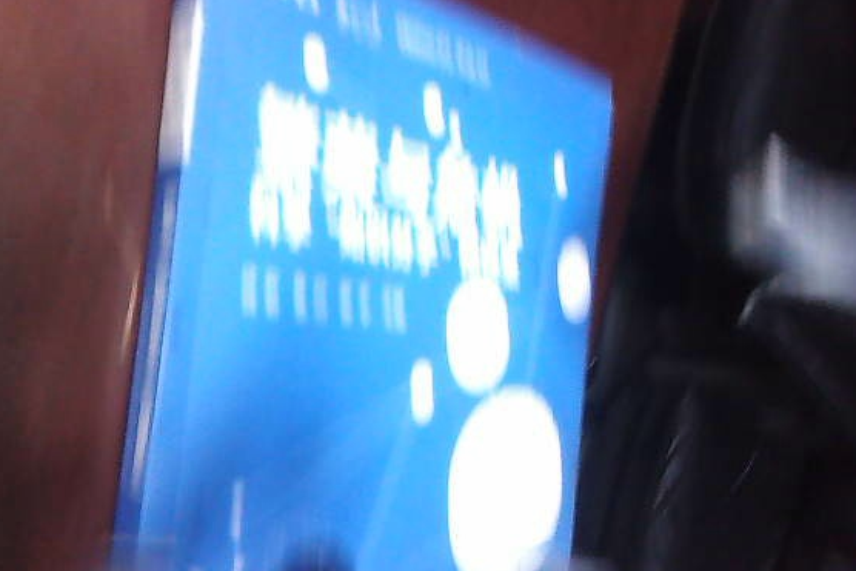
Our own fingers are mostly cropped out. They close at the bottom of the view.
end effector to the blue book at <351, 445> axial ... 3.4 inches
